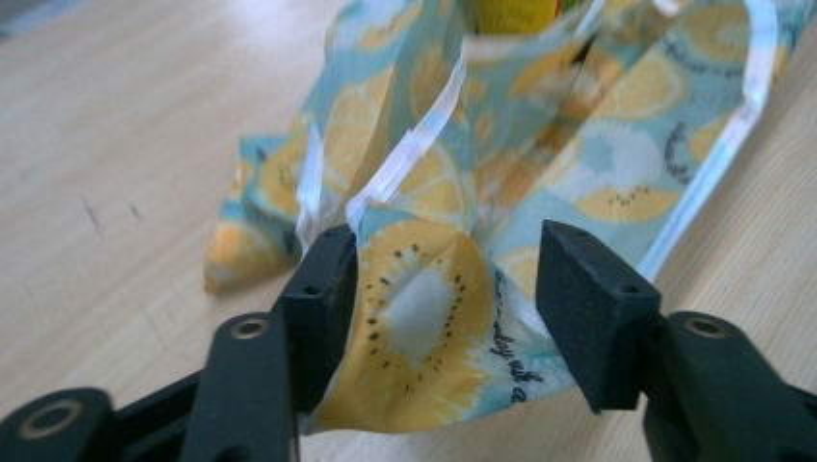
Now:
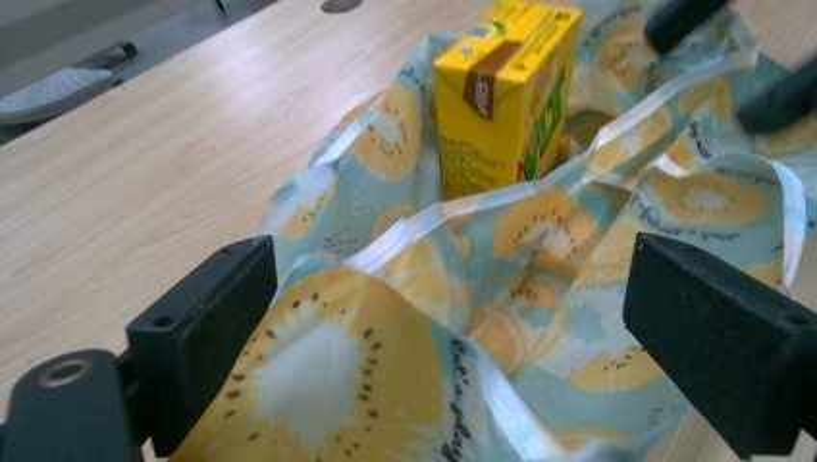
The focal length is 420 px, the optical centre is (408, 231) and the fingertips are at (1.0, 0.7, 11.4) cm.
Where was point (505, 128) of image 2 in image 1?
out of view
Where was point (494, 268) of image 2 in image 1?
[522, 117]
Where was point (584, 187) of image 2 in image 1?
[614, 32]
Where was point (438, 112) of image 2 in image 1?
out of view
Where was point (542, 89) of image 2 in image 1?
out of view
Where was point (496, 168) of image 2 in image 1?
[535, 4]
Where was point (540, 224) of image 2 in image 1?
[568, 73]
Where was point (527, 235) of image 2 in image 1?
[555, 85]
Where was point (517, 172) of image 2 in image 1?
[556, 5]
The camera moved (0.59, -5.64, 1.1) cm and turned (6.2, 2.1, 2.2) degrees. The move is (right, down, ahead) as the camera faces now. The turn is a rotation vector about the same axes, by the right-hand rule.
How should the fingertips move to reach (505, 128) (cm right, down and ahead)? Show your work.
Same point in image 1: out of view, so can't triangulate
Depth by eye ~ 17.5 cm
Right of the camera = (x - centre x) * depth / focal length = (505 - 408) * 17.5 / 420 = 4.0 cm
Down from the camera = (y - centre y) * depth / focal length = (128 - 231) * 17.5 / 420 = -4.3 cm
Offset = (right, down, depth) - fingertips = (4.0, -4.3, 17.5) - (1.0, 0.7, 11.4) = (3.0, -5.0, 6.1) cm
Would closing now pinch that exact spot? no
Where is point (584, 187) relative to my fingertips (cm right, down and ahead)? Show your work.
Same point in image 1: (614, 32)
Lens distortion: small
Corrected for the turn = (614, 32) rotated by (-6.2, -2.1, -2.2) degrees = (580, 81)
Parallax in y = 81 - 187 = -106 px
Pixels from centre = 81 - 231 = -150 px
Depth = (focal length * move down - pixels from centre * move ahead) / parallax = (420 * (-5.64) - (-150) * 1.1) / (-106) = (-2368.8 - (-165)) / (-106) = -2203.8 / (-106) = 20.8 cm
Right of the camera = (x - centre x) * depth / focal length = (584 - 408) * 20.8 / 420 = 8.7 cm
Down from the camera = (y - centre y) * depth / focal length = (187 - 231) * 20.8 / 420 = -2.2 cm
Offset = (right, down, depth) - fingertips = (8.7, -2.2, 20.8) - (1.0, 0.7, 11.4) = (7.7, -2.9, 9.4) cm
Would closing now pinch that exact spot? no
